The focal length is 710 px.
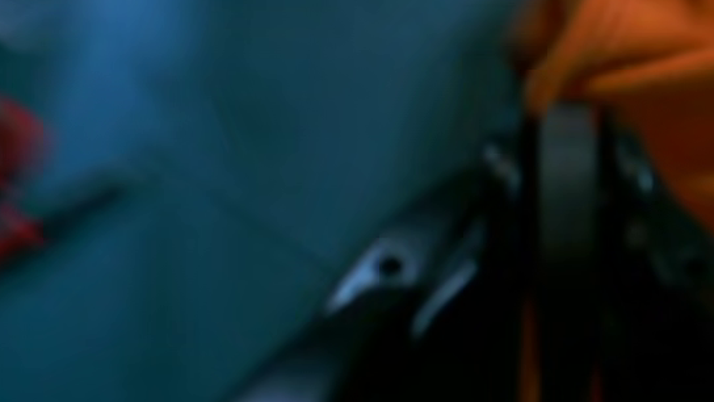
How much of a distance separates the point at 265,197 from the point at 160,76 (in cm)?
11.1

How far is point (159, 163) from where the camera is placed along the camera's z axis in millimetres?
375

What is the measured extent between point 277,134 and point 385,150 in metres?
0.058

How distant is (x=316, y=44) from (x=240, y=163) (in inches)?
2.69

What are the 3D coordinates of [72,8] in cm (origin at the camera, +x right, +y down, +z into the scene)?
(-15.5, -11.0, 47.2)

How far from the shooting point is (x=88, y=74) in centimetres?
43.5

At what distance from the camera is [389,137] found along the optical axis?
0.316m

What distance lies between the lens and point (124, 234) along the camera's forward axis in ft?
1.197

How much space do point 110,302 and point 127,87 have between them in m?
0.121

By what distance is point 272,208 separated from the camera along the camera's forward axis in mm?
329

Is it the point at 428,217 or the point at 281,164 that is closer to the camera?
the point at 428,217

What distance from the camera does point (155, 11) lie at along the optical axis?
0.435 m

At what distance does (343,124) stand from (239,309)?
0.090 meters

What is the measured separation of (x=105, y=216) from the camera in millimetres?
376

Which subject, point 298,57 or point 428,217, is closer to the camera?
point 428,217

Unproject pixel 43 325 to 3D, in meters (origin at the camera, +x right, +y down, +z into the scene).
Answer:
(-0.132, 0.055, 0.363)

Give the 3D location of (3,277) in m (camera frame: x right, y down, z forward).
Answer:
(-0.158, 0.036, 0.390)

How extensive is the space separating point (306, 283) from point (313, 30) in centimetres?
13.3

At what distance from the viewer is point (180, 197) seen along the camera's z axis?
359 mm

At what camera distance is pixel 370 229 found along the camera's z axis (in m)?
0.299
